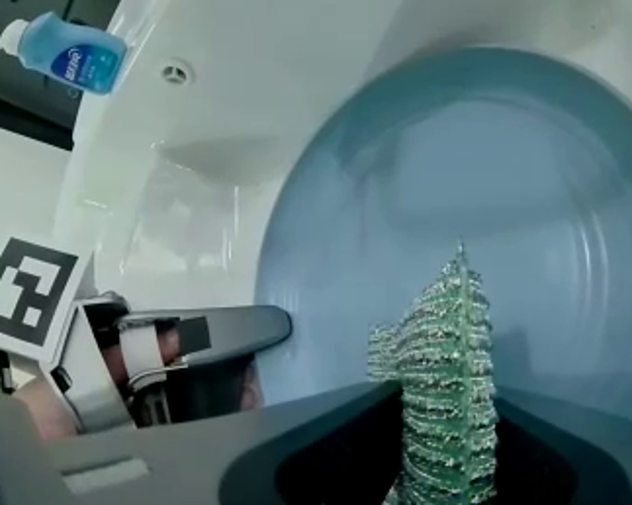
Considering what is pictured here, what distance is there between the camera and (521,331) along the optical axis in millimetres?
109

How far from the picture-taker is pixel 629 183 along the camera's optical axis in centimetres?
6.8

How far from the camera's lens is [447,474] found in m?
0.067

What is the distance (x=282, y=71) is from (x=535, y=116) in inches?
6.10

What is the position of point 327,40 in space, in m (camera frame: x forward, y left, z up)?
(0.151, 0.002, 0.121)

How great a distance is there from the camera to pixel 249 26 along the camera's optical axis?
152 millimetres

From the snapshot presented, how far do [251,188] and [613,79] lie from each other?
0.283m

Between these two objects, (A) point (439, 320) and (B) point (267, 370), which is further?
(B) point (267, 370)

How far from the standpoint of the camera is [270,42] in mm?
160

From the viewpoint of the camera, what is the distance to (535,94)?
0.333 ft

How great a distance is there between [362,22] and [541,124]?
110 millimetres

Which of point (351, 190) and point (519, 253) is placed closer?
point (519, 253)

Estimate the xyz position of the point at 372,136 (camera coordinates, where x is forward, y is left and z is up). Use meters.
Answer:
(0.191, -0.035, 0.079)

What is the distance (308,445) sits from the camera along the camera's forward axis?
6.8cm

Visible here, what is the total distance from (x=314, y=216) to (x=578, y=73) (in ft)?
0.611

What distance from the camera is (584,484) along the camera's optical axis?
3.3cm

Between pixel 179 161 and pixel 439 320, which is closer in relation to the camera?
pixel 439 320
